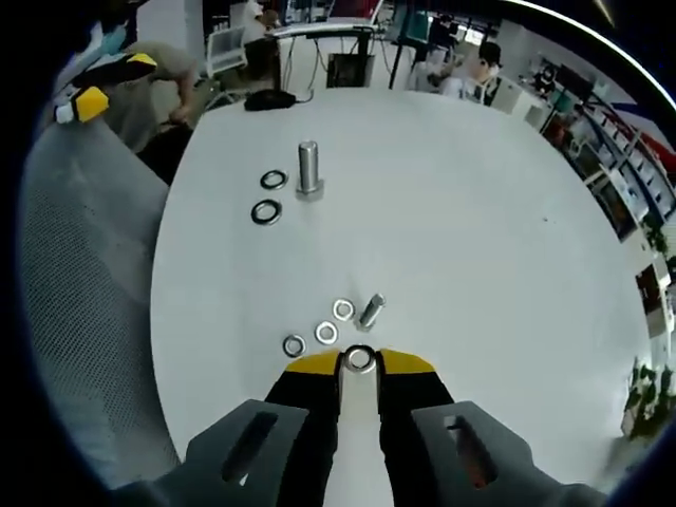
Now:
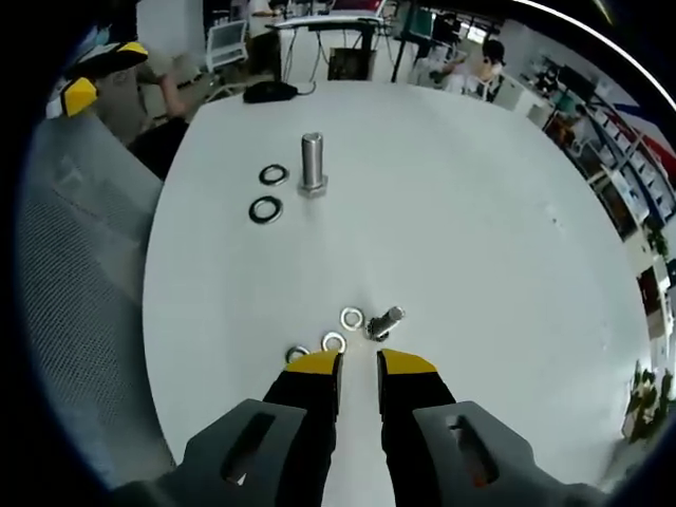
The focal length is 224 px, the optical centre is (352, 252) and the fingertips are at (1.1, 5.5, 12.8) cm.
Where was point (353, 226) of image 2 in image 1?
[346, 226]
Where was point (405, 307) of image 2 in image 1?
[385, 295]
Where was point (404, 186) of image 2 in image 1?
[395, 188]
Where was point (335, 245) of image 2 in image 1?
[329, 243]
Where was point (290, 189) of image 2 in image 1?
[289, 193]
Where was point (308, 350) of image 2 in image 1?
[303, 339]
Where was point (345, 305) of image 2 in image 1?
[338, 297]
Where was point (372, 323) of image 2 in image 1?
[362, 315]
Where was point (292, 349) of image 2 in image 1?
[288, 337]
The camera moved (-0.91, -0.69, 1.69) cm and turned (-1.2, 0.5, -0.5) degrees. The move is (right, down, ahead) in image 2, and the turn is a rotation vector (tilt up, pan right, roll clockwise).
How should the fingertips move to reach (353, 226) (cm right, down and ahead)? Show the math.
Match in image 1: (346, 226)
Lens distortion: small
With the camera's turn undone = (346, 226) rotated by (1.2, -0.5, 0.5) degrees = (344, 221)
Parallax in x = 344 - 353 = -9 px, too small to triangulate
Estimated depth ≈ 21.0 cm
Right of the camera = (x - centre x) × depth / focal length = (353 - 352) × 21.0 / 224 = 0.1 cm
Down from the camera = (y - centre y) × depth / focal length = (226 - 252) × 21.0 / 224 = -2.4 cm
Offset = (right, down, depth) - fingertips = (0.1, -2.4, 21.0) - (1.1, 5.5, 12.8) = (-1.0, -7.9, 8.2) cm
Between the fingers? no
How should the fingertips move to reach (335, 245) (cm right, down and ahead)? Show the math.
Match in image 1: (329, 243)
Lens distortion: small
With the camera's turn undone = (329, 243) rotated by (1.2, -0.5, 0.5) degrees = (327, 238)
Parallax in x = 327 - 335 = -8 px, too small to triangulate
Estimated depth ≈ 19.8 cm
Right of the camera = (x - centre x) × depth / focal length = (335 - 352) × 19.8 / 224 = -1.5 cm
Down from the camera = (y - centre y) × depth / focal length = (245 - 252) × 19.8 / 224 = -0.6 cm
Offset = (right, down, depth) - fingertips = (-1.5, -0.6, 19.8) - (1.1, 5.5, 12.8) = (-2.6, -6.1, 7.0) cm
Between the fingers? no
